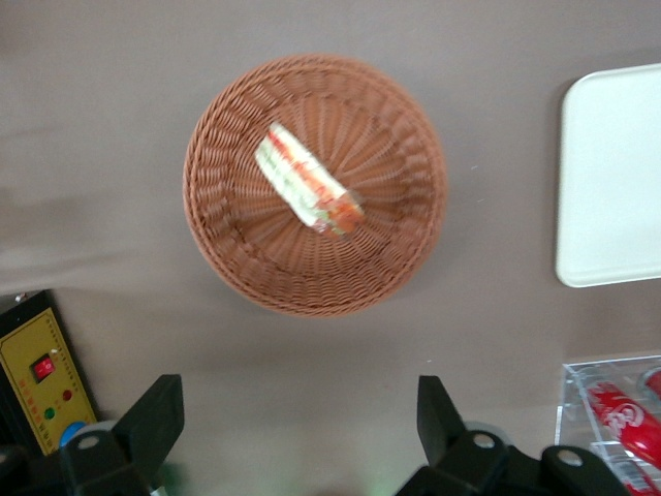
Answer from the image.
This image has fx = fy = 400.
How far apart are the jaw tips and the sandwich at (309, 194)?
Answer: Approx. 25 cm.
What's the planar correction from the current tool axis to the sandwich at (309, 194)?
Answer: 1 cm to the left; 7 cm up.
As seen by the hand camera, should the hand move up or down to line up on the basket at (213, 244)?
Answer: Up.
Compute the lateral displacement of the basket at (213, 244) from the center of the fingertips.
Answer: 13 cm to the left.
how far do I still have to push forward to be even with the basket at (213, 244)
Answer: Approx. 31 cm.
